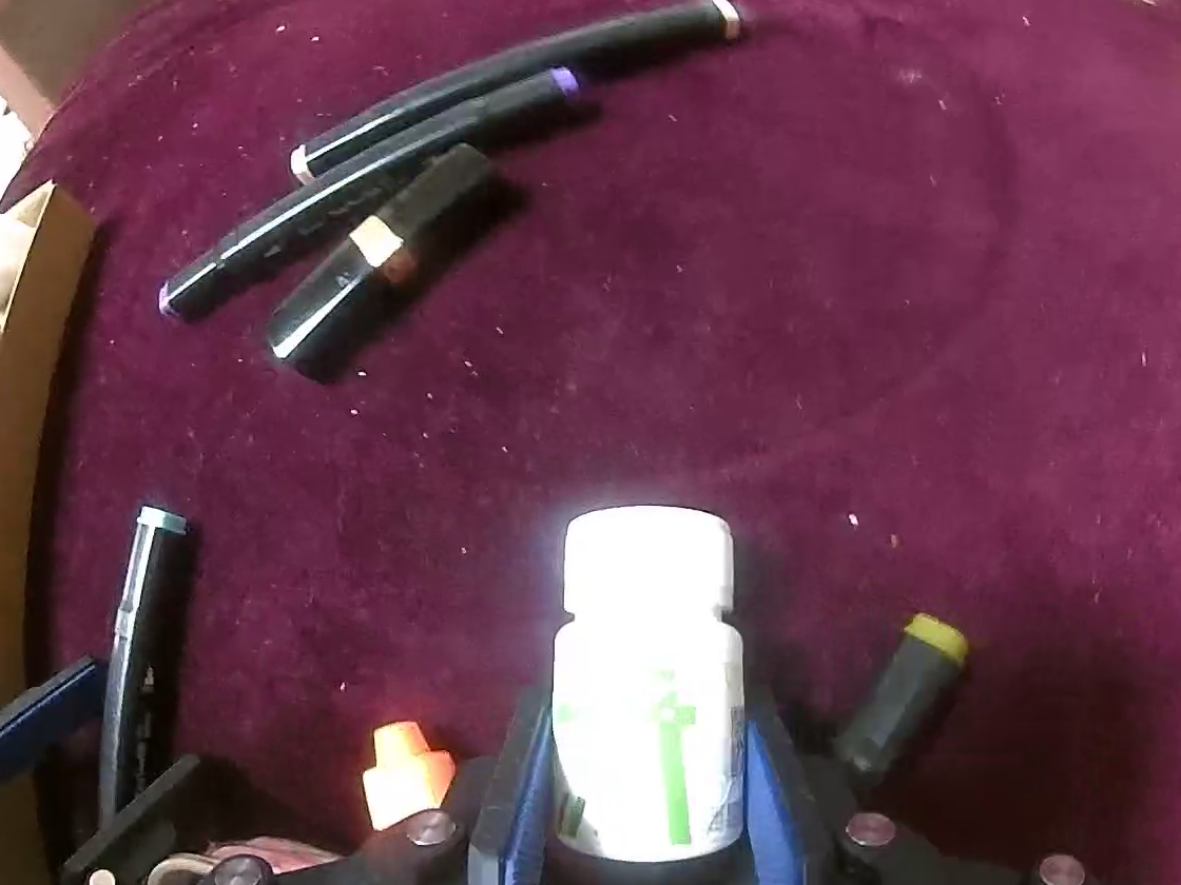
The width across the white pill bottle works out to 3.0 cm.
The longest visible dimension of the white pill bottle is 5.6 cm.
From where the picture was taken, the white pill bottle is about 9.4 cm away.
